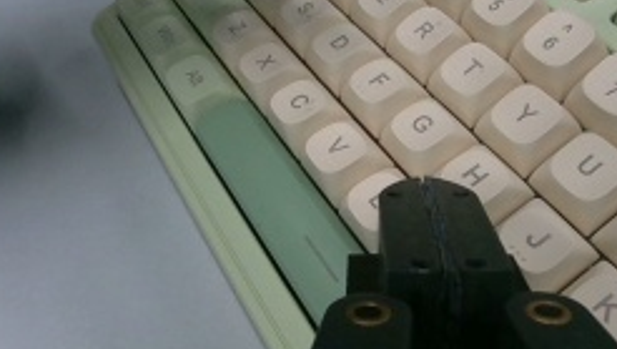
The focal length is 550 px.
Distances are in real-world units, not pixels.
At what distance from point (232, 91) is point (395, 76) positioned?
0.047 m

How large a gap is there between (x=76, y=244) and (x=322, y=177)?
0.302 feet

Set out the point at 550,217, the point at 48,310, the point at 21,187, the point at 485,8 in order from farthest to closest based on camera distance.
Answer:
the point at 21,187 > the point at 48,310 > the point at 485,8 > the point at 550,217

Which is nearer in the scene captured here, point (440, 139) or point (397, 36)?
point (440, 139)

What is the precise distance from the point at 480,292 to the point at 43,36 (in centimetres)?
23.4

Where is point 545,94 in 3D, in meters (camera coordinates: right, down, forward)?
(0.056, -0.019, 0.123)

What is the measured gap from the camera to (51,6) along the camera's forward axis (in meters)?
0.257

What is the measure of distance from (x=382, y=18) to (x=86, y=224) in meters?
0.113

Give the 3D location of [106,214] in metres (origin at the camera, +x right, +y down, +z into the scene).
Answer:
(-0.063, 0.013, 0.182)

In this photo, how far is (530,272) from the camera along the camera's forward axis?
0.333 feet

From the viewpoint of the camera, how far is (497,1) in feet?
0.444

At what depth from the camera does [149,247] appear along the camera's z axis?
0.558 ft

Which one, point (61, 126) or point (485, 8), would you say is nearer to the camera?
point (485, 8)

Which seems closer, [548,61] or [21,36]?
[548,61]

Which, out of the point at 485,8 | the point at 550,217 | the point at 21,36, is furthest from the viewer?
the point at 21,36

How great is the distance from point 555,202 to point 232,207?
7.7 centimetres

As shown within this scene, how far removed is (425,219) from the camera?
3.12 inches

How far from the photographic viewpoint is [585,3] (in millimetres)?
134

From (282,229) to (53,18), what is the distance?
18.1 cm

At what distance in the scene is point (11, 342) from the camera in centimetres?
16.7

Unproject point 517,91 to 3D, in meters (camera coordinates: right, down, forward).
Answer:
(0.049, -0.019, 0.122)

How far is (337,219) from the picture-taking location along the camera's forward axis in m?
0.125

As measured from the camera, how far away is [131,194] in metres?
0.183
